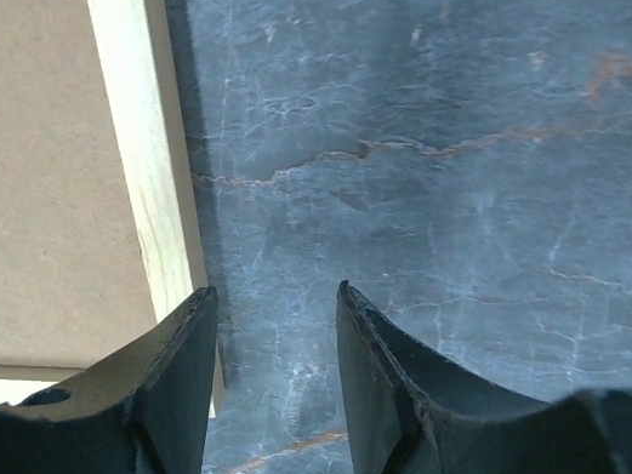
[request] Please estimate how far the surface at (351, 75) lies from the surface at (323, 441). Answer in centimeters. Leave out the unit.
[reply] 14.7
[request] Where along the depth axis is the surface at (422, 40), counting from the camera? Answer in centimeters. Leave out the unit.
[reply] 14.3
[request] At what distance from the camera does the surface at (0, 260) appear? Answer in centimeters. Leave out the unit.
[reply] 17.8
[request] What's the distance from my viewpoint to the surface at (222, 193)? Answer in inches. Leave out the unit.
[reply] 6.6
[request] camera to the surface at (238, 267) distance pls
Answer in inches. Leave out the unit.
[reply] 7.1
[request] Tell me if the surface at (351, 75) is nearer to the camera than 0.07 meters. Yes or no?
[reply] no
